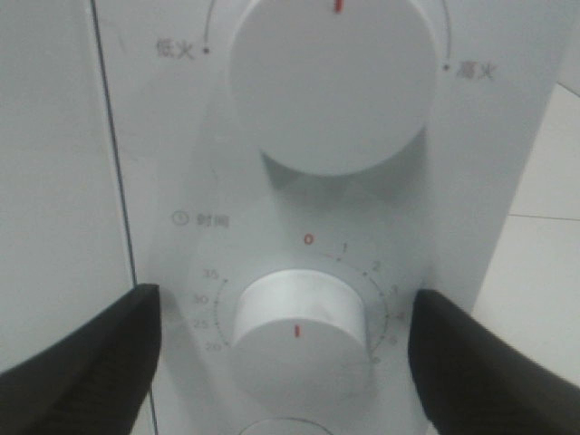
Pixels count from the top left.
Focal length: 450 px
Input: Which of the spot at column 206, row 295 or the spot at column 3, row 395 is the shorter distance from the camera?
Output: spot at column 3, row 395
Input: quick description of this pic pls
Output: A close-up of a light grey appliance panel with two white knobs marked in red, for heat level and time, with dark gripper fingers at the lower edges.
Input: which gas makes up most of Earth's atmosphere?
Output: Nitrogen
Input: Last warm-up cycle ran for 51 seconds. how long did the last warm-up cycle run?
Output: 51 seconds
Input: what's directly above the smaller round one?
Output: A larger white knob is directly above the smaller one.
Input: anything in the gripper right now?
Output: No, the fingers are open and nothing is gripped.
